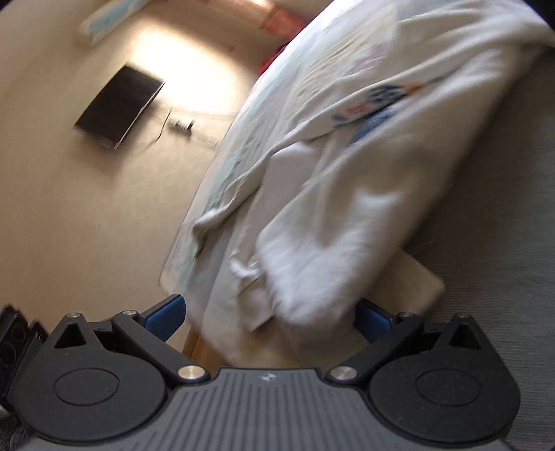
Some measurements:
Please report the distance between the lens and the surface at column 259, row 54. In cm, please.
232.7

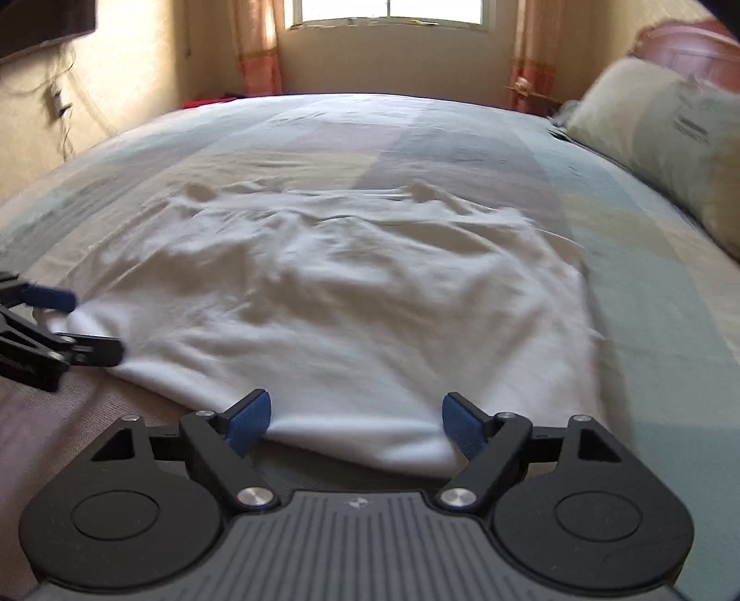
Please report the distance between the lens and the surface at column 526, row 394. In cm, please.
15.8

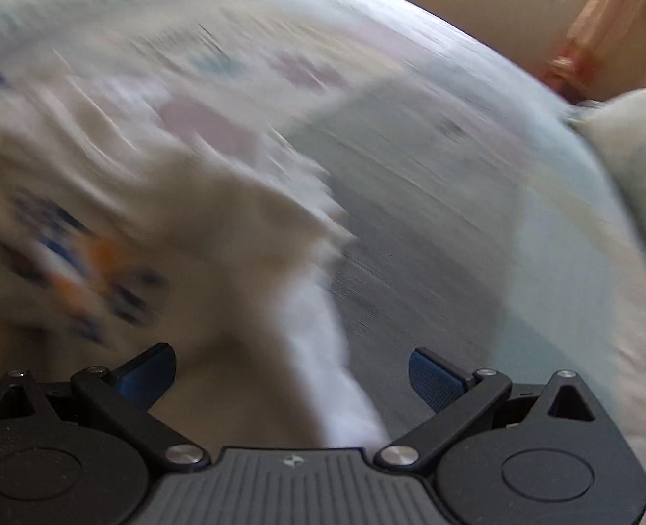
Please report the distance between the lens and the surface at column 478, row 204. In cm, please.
34.9

